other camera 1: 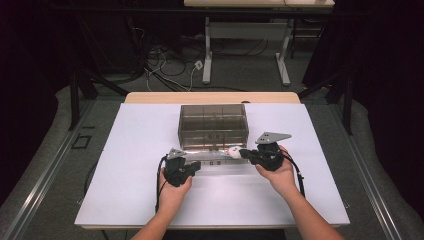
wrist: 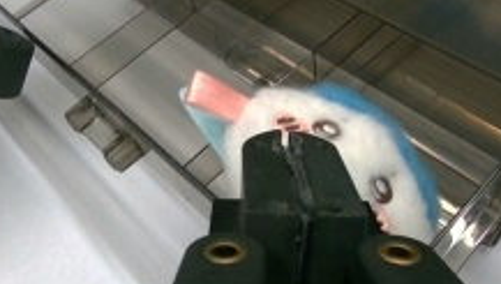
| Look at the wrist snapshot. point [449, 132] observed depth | 214 millimeters |
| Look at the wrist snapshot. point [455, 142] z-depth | 211 millimeters |
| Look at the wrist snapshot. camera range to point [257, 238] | 77 millimeters |
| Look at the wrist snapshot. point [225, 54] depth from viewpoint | 257 millimeters |
